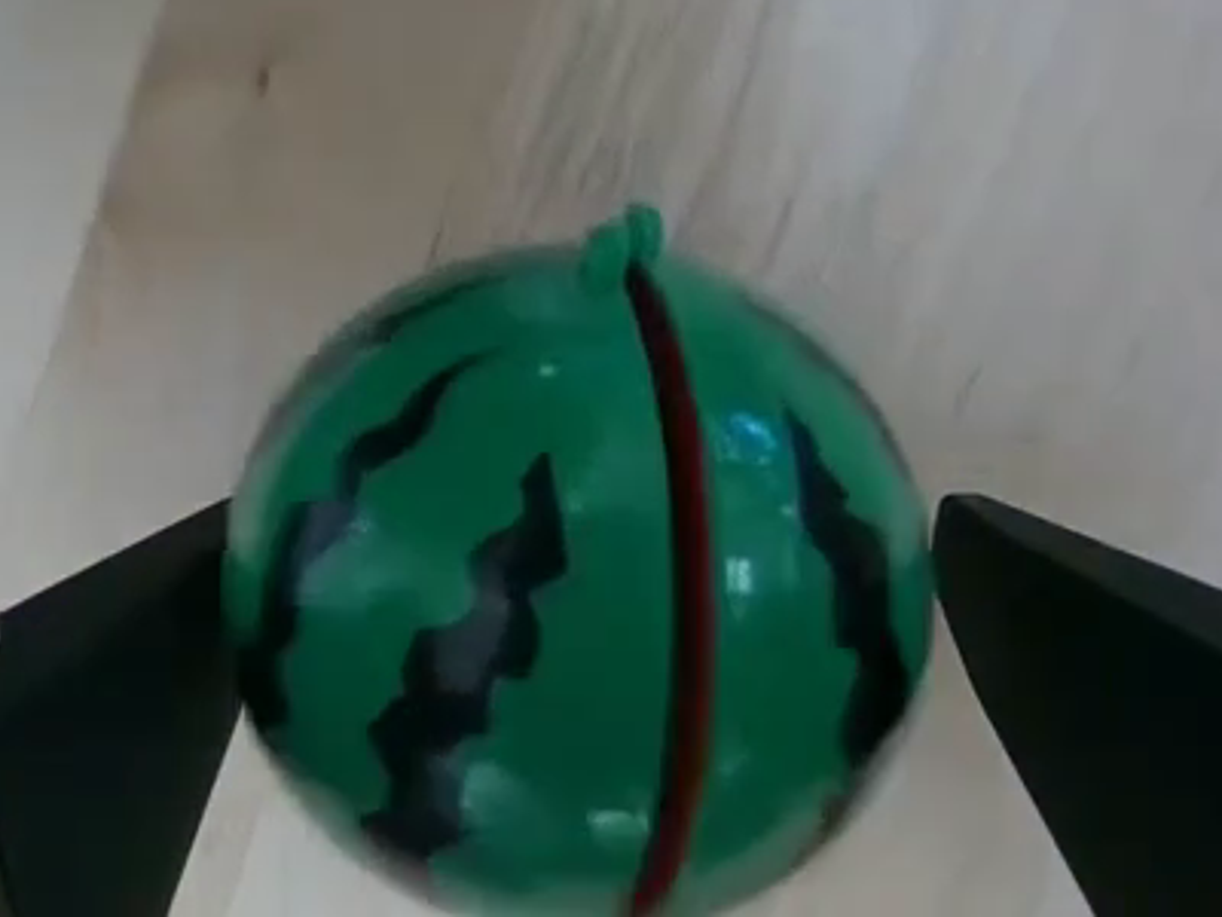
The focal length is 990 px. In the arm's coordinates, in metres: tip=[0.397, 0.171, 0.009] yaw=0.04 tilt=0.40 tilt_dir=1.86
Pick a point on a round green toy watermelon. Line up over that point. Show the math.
Round green toy watermelon: at (578, 582)
Where the gripper would land: (612, 548)
Gap right in the image ≈ -0.002 m
Gap up in the image ≈ 0.003 m
Image right, in the arm's axes = (cos(yaw), sin(yaw)) = (cos(0.04), sin(0.04)) = (0.999, 0.040)
Image up, in the arm's axes = (-sin(yaw), cos(yaw)) = (-0.040, 0.999)
Move = gap right · image right + gap up · image up = -0.002 · (0.999, 0.040) + 0.003 · (-0.040, 0.999) = (-0.002, 0.003) m
Target = tip + move = (0.397, 0.171) + (-0.002, 0.003) = (0.395, 0.174) m
Distance to move = √((-0.002)² + 0.003²) = 0.004 m
Lined up before moving (within 0.02 m)? 0.004 < 0.02, so yes
